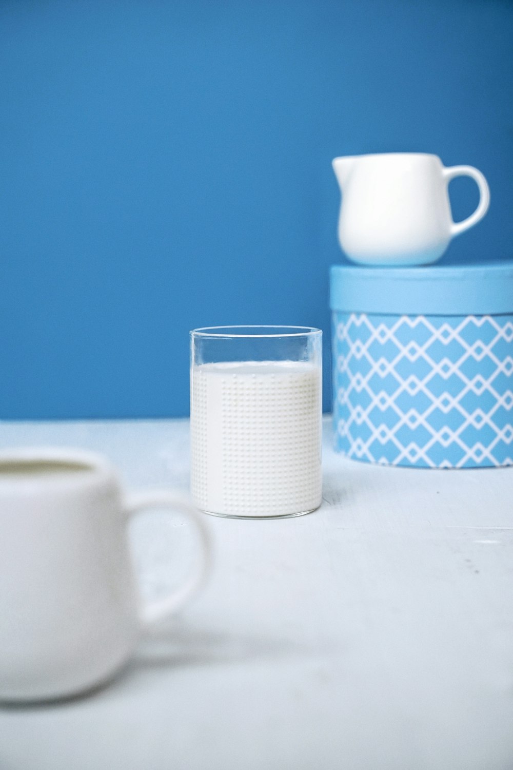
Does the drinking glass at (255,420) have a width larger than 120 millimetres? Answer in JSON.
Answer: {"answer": false}
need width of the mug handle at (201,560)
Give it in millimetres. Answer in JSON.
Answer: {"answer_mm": 33}
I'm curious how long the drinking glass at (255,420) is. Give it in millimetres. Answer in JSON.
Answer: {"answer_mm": 98}
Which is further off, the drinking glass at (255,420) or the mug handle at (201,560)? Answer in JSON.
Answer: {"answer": "drinking glass"}
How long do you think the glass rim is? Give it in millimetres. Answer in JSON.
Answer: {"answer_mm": 74}
